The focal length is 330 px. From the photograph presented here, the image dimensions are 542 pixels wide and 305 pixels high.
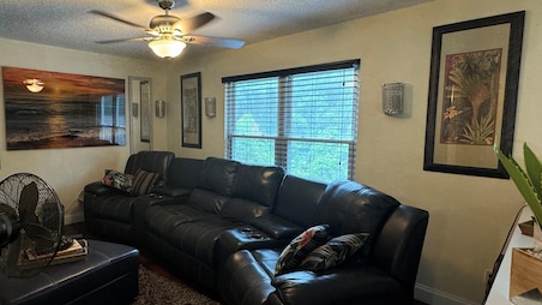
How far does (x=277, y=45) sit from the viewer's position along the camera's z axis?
3.61 m

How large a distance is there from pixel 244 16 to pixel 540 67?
206cm

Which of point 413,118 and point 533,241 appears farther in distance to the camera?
point 413,118

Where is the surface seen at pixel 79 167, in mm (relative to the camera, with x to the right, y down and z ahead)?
(-2552, 201, 4143)

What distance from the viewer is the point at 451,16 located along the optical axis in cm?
254

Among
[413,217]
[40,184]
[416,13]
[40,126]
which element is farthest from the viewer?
[40,126]

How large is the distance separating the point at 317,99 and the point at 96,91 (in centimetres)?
292

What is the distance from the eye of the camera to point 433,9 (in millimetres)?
2607

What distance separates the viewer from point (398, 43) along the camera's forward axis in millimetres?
2786

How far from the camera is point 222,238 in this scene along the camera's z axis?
101 inches

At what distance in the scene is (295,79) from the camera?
11.5 ft

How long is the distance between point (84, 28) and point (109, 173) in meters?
1.73

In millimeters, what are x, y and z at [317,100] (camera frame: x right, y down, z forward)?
(439, -520, 3387)

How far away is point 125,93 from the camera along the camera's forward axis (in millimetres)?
4531

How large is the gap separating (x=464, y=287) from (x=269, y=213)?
5.01 ft

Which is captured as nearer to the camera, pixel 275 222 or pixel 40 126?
pixel 275 222

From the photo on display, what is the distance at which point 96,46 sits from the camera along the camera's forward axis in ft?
12.5

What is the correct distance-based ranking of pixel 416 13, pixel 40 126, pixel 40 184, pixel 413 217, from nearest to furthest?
pixel 40 184, pixel 413 217, pixel 416 13, pixel 40 126

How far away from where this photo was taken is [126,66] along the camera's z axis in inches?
177

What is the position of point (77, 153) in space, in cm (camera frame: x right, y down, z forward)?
(-256, 1, 411)

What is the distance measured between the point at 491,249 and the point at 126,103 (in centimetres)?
436

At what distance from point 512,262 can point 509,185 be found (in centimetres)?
157

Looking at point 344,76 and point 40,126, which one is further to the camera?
point 40,126
